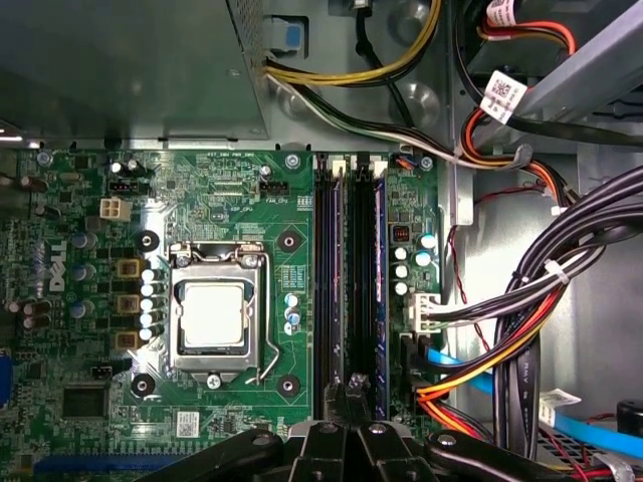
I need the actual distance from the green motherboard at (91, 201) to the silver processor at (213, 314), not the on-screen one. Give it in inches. 3.5 in.
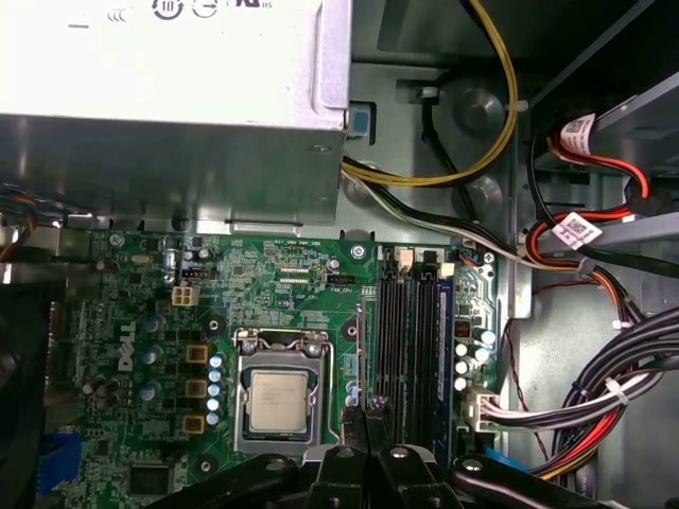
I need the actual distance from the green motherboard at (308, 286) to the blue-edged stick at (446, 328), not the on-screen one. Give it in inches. 3.0 in.
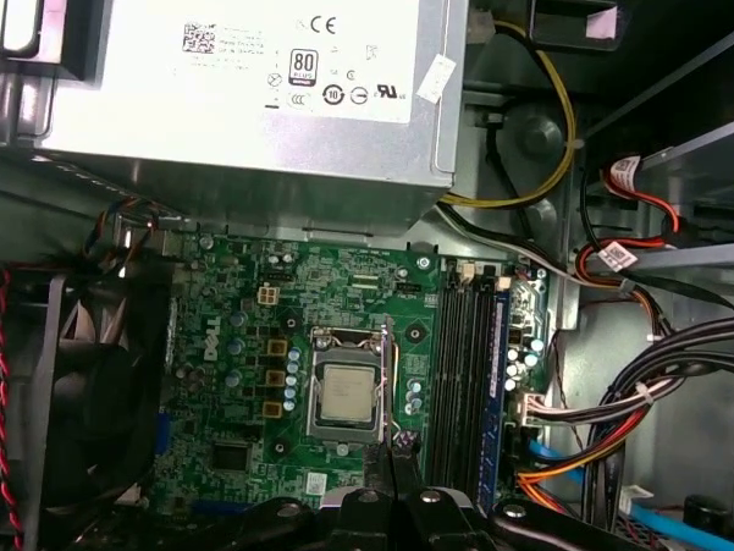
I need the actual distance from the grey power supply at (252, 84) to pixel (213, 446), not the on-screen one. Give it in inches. 8.5 in.
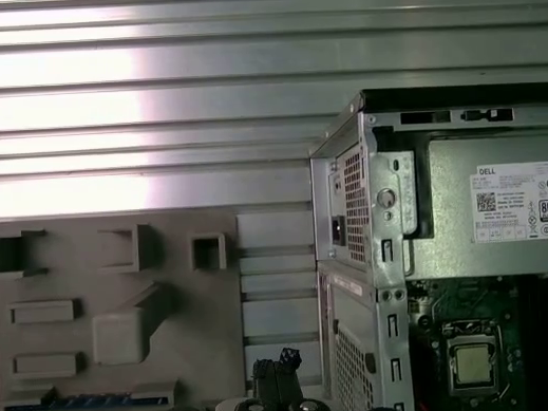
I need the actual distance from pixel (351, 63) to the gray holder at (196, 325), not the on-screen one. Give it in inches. 10.9 in.
